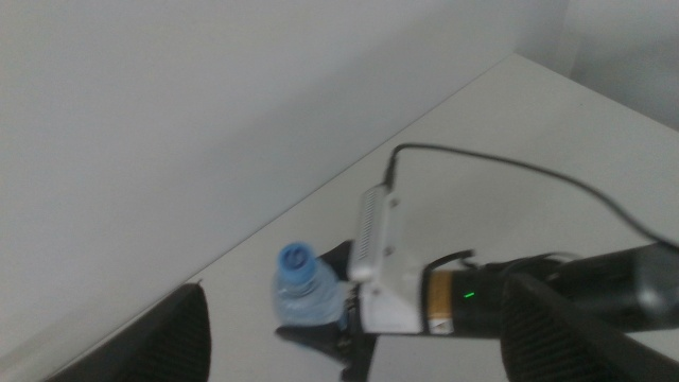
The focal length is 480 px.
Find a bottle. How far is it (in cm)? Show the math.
Location: (308, 291)
Edges: (274, 285), (338, 285)
Apparent size = 338 - 274 = 64 px
Actual size ≈ 5.8 cm
Distance = focal length · actual size / apparent size = 480 · 5.8 / 64 = 43.5 cm
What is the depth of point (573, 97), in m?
0.761
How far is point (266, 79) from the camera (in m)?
0.544
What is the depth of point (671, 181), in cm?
63.0
